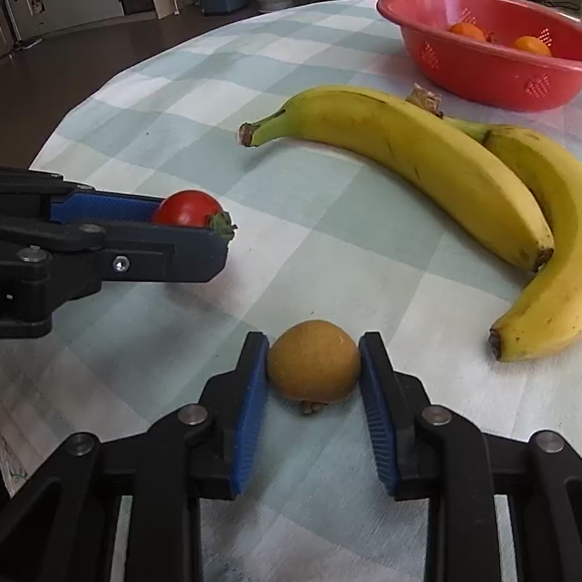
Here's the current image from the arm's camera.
Suppose someone rolled the tomato located at column 187, row 209 directly at the kiwi. Would it head toward the right or left of the photo? right
Which way should I push the kiwi to get it farther from the tomato located at column 187, row 209: left or right, from the camera's view? right
Using a heat-style depth colormap where near is light and far is dark, would the kiwi or the large orange located at column 474, row 31 be the darker patch? Answer the kiwi or the large orange located at column 474, row 31. the large orange
Suppose you skip the large orange located at column 474, row 31 except when it is nearer the camera than the kiwi. Do you skip the large orange located at column 474, row 31? yes
